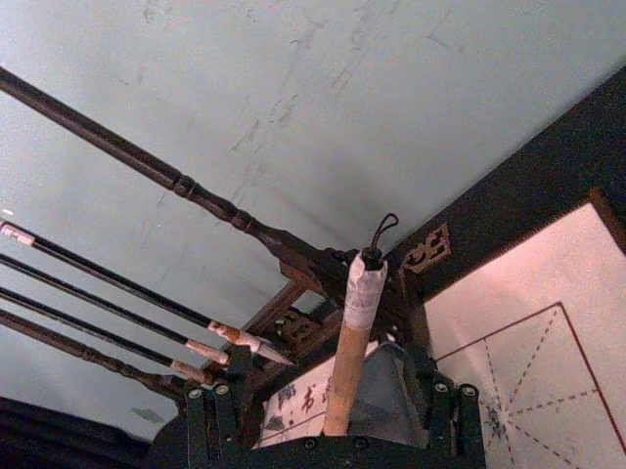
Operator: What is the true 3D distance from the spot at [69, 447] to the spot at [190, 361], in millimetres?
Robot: Roughly 489 mm.
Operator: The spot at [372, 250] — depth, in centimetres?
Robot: The spot at [372, 250] sits about 15.2 cm away.
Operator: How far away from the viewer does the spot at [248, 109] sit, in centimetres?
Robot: The depth is 31.8 cm.
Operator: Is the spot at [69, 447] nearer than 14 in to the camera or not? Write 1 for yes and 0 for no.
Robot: 0
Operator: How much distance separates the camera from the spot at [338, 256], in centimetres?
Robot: About 28.3 cm.
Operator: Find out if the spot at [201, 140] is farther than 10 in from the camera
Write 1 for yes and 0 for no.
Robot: 1
